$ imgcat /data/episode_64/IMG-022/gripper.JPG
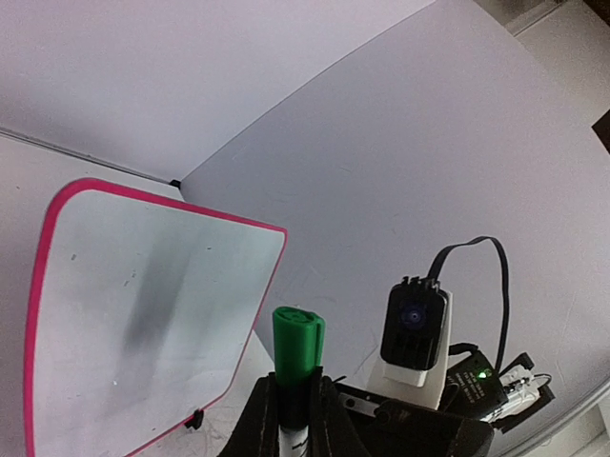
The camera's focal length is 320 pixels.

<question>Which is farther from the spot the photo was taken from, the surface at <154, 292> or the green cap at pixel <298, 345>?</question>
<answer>The surface at <154, 292>.</answer>
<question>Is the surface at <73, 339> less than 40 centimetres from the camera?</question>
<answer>Yep.</answer>
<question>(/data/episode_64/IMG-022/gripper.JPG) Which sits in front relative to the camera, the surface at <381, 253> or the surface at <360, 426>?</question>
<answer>The surface at <360, 426>.</answer>
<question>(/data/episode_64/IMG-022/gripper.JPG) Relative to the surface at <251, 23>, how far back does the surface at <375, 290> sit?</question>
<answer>Roughly 16.3 centimetres.</answer>
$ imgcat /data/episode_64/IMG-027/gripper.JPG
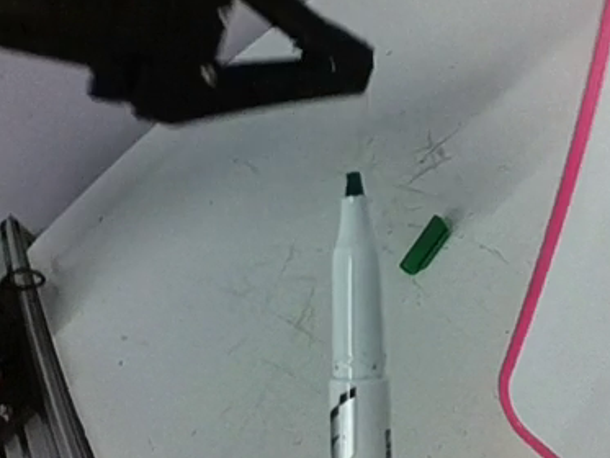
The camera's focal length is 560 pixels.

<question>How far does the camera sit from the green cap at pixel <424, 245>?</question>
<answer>Roughly 35.4 centimetres.</answer>
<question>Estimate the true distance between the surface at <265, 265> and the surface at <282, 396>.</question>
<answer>Roughly 11.0 centimetres.</answer>
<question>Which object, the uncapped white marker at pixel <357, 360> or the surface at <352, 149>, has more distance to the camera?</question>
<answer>The surface at <352, 149>.</answer>
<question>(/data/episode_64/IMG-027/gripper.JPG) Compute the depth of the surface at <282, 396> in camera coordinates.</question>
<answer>Roughly 34.2 centimetres.</answer>
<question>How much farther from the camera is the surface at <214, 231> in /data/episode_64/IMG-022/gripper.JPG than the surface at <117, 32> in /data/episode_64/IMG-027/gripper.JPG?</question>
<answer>9.1 centimetres.</answer>
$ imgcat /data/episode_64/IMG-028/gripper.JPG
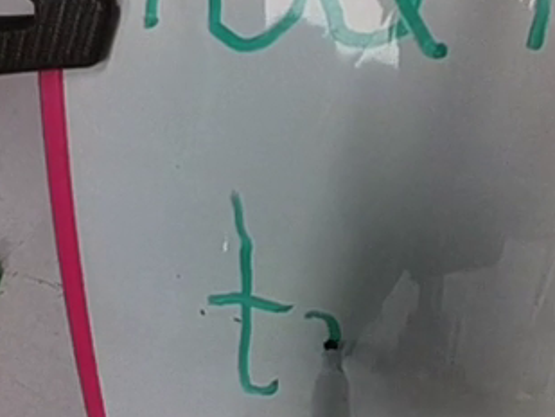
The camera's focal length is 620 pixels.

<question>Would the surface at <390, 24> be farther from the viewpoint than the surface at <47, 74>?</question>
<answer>Nope.</answer>
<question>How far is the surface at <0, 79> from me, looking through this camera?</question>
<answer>Roughly 38.2 centimetres.</answer>
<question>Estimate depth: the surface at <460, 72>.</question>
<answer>Roughly 10.7 centimetres.</answer>
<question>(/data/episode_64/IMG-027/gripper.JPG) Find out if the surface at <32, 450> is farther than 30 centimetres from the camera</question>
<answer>Yep.</answer>
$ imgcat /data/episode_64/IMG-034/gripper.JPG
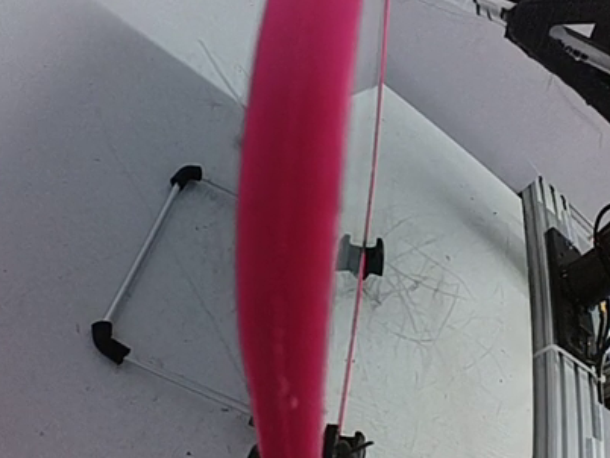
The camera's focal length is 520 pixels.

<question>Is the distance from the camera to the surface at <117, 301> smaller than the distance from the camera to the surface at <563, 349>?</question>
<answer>Yep.</answer>
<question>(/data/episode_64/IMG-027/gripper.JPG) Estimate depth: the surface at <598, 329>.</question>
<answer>Roughly 18.9 centimetres.</answer>
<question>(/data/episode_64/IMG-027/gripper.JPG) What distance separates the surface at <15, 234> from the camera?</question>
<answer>Roughly 61.9 centimetres.</answer>
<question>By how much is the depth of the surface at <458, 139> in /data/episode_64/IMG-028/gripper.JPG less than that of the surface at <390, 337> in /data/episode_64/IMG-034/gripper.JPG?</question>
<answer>27.8 centimetres.</answer>
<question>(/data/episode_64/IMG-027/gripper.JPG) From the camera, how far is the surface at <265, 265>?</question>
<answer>Roughly 42.0 centimetres.</answer>
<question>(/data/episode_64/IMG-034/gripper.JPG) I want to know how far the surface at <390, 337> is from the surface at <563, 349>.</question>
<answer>Roughly 23.8 centimetres.</answer>
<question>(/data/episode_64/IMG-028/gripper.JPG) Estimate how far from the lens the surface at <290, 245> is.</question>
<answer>Roughly 13.0 centimetres.</answer>
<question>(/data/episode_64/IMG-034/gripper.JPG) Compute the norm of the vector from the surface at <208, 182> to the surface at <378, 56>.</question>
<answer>Roughly 37.2 centimetres.</answer>
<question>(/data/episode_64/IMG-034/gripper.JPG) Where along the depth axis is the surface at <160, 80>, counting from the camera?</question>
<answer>Roughly 41.4 centimetres.</answer>
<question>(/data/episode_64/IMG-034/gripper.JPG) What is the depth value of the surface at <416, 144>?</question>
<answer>Roughly 59.7 centimetres.</answer>
